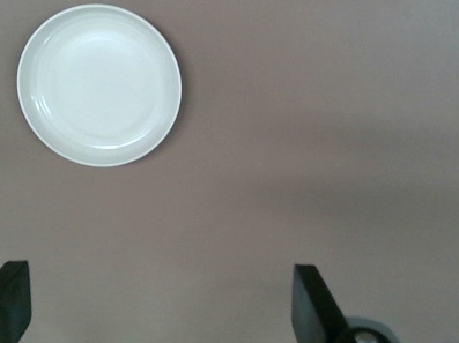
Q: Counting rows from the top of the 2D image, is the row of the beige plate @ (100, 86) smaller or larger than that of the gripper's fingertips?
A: smaller
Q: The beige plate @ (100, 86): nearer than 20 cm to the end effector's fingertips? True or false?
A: false
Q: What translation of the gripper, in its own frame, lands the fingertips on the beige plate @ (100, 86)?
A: 10.4 cm to the left; 4.5 cm up; 40.4 cm forward
